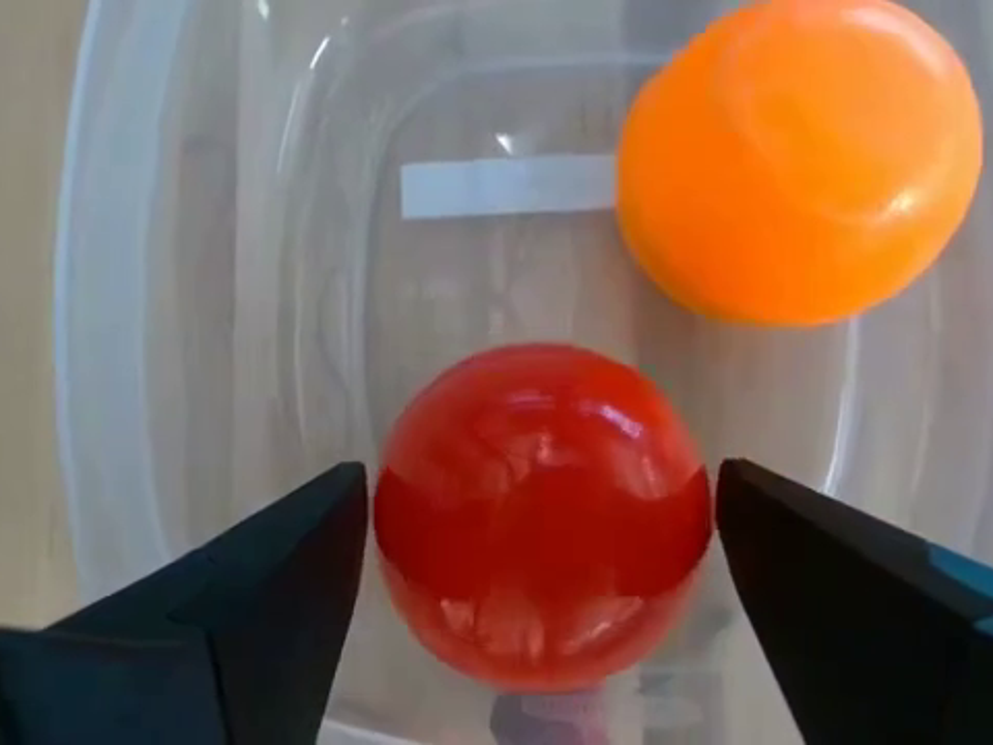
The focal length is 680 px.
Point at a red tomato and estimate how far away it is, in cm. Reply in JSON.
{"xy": [540, 516], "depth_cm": 9.1}
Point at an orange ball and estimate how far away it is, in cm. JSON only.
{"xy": [795, 154], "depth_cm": 9.8}
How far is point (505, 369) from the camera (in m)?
0.101
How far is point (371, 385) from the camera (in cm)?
14.5
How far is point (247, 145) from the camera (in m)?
0.151
